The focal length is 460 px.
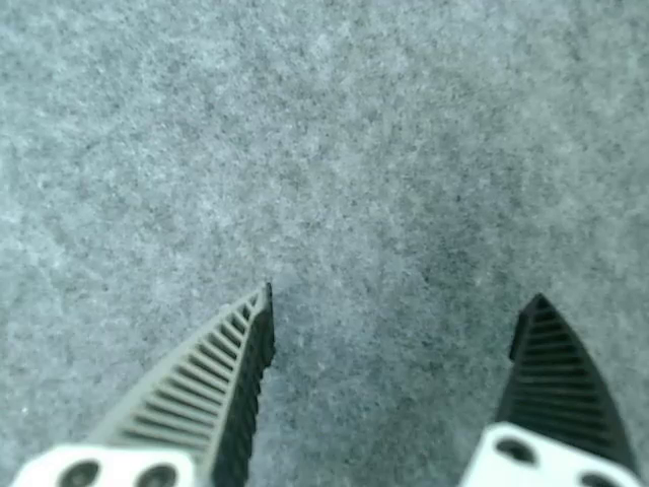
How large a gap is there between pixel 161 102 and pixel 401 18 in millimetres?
76

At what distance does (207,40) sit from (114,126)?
1.43 inches

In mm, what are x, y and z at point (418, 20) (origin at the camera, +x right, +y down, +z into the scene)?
(31, -67, 142)

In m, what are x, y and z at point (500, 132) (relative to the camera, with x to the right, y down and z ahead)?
(0.059, -0.034, 0.148)

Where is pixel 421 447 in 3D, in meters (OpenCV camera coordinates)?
(0.034, 0.067, 0.150)

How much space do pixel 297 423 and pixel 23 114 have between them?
0.119m

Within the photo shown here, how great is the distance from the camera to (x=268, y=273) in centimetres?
13.9

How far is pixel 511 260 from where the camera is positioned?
15.1cm

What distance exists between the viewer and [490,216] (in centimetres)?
14.9

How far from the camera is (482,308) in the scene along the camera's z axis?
15.0cm

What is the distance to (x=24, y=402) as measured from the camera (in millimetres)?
131

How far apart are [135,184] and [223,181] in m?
0.025

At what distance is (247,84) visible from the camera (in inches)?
5.37

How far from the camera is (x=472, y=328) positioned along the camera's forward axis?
0.149 meters

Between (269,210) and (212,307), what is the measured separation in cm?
3.3

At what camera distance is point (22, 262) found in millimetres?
129

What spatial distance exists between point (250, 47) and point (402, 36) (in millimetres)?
46

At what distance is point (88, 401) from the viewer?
0.439ft
